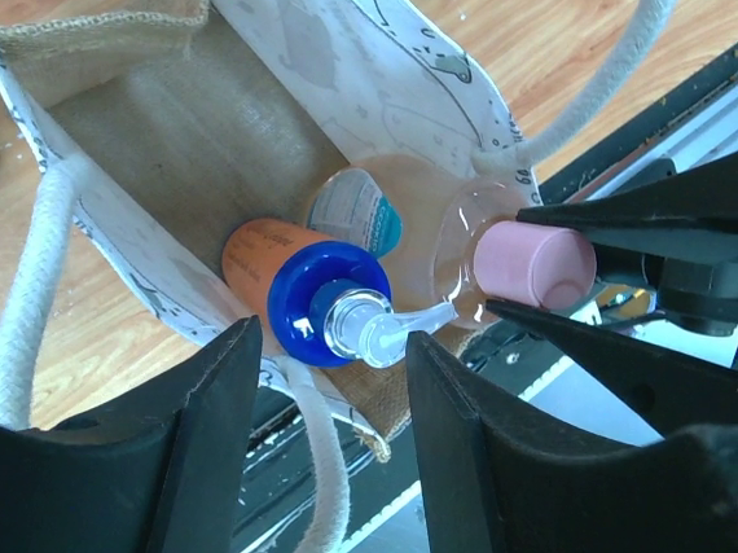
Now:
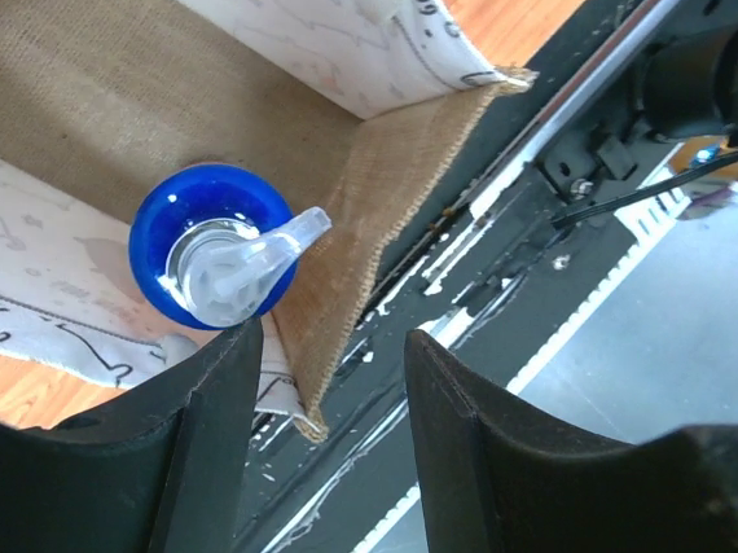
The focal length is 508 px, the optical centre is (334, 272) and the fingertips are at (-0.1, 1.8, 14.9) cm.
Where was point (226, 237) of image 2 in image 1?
[373, 304]
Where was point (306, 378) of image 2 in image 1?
[383, 413]
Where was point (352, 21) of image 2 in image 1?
[442, 156]
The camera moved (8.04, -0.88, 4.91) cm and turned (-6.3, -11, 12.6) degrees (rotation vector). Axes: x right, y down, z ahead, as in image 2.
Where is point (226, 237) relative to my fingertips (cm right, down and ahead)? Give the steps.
Same point in image 1: (373, 304)
Lens distortion: small
Without the rotation = (373, 304) rotated by (6.3, 11, -12.6) degrees = (473, 228)
Parallax in x = 473 − 226 = 247 px
Pixels from centre = 473 − 334 = 139 px
Depth = (focal length × move right − pixels from centre × move ahead) ÷ parallax = (508 × 8.04 − 139 × 4.91) ÷ 247 = (4084.32 − 682.49) ÷ 247 = 3401.83 ÷ 247 = 13.8 cm
Right of the camera = (x − centre x) × depth ÷ focal length = (226 − 334) × 13.8 ÷ 508 = -2.9 cm
Down from the camera = (y − centre y) × depth ÷ focal length = (237 − 272) × 13.8 ÷ 508 = -1.0 cm
From the fingertips = (right, down, depth) − fingertips = (-2.9, -1.0, 13.8) − (-0.1, 1.8, 14.9) = (-2.8, -2.8, -1.1) cm
Is that point where the fingertips would close? no
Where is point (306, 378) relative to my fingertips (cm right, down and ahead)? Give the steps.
Same point in image 1: (383, 413)
Lens distortion: small
Without the rotation = (383, 413) rotated by (6.3, 11, -12.6) degrees = (506, 334)
Parallax in x = 506 − 306 = 200 px
Pixels from centre = 506 − 334 = 172 px
Depth = (focal length × move right − pixels from centre × move ahead) ÷ parallax = (508 × 8.04 − 172 × 4.91) ÷ 200 = (4084.32 − 844.52) ÷ 200 = 3239.8 ÷ 200 = 16.2 cm
Right of the camera = (x − centre x) × depth ÷ focal length = (306 − 334) × 16.2 ÷ 508 = -0.9 cm
Down from the camera = (y − centre y) × depth ÷ focal length = (378 − 272) × 16.2 ÷ 508 = 3.4 cm
From the fingertips = (right, down, depth) − fingertips = (-0.9, 3.4, 16.2) − (-0.1, 1.8, 14.9) = (-0.8, 1.6, 1.3) cm
Is that point where the fingertips would close? no
